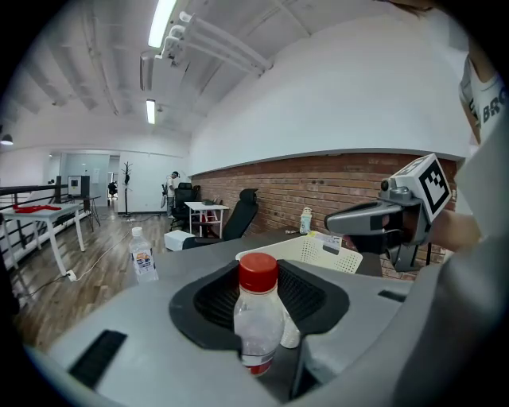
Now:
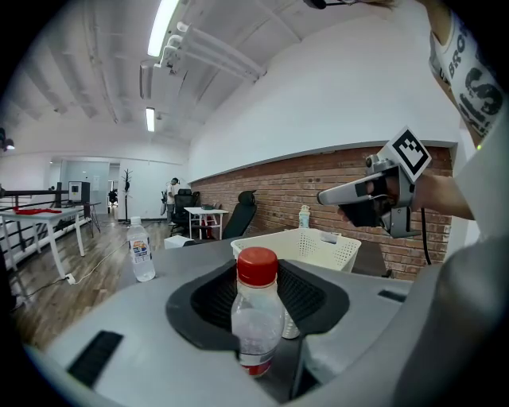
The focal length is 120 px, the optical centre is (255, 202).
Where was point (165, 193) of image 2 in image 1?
[165, 186]
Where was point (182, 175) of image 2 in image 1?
[183, 168]
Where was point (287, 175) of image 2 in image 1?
[290, 175]
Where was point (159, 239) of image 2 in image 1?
[159, 233]
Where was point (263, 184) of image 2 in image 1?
[265, 182]
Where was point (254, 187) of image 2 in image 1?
[256, 184]
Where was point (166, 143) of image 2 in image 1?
[167, 135]
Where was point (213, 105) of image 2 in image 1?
[216, 97]
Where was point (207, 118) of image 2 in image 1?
[210, 110]
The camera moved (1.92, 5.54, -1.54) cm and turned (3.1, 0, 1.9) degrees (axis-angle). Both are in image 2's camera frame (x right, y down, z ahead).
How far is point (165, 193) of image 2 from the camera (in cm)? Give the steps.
Match in image 1: (165, 186)
Lens distortion: too large to triangulate
Estimated depth ~ 352.0 cm
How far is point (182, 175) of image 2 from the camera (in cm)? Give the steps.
Match in image 1: (183, 168)
Lens distortion: too large to triangulate
Estimated depth ~ 418.5 cm
